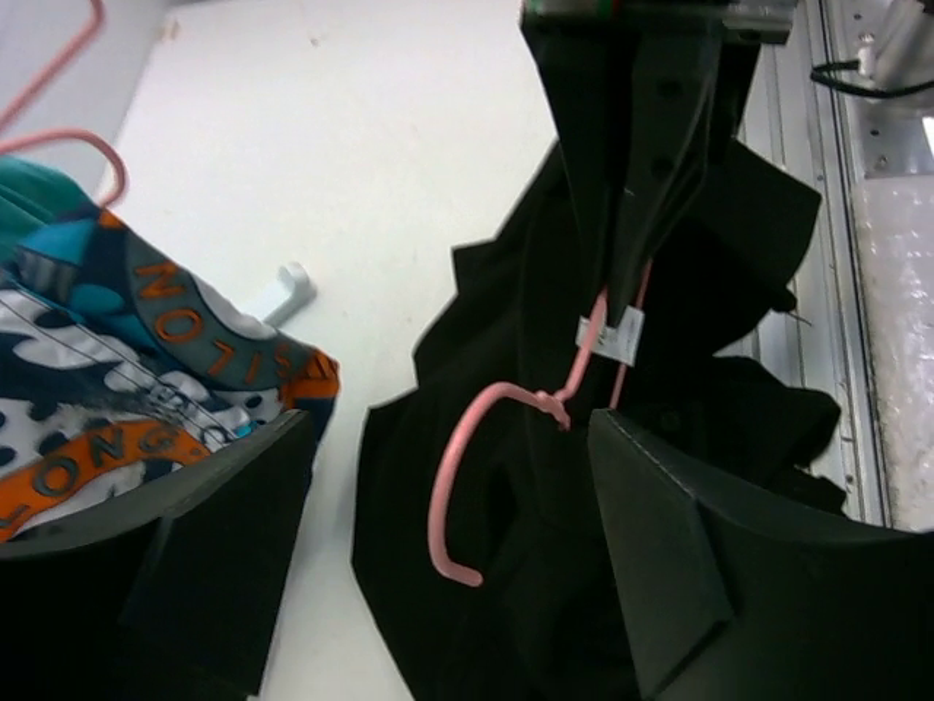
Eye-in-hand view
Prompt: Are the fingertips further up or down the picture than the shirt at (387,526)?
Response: up

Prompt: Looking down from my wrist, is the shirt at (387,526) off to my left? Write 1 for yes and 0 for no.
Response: 1

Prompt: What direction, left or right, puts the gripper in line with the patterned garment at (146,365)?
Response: left

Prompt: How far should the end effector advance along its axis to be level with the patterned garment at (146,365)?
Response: 8.2 cm

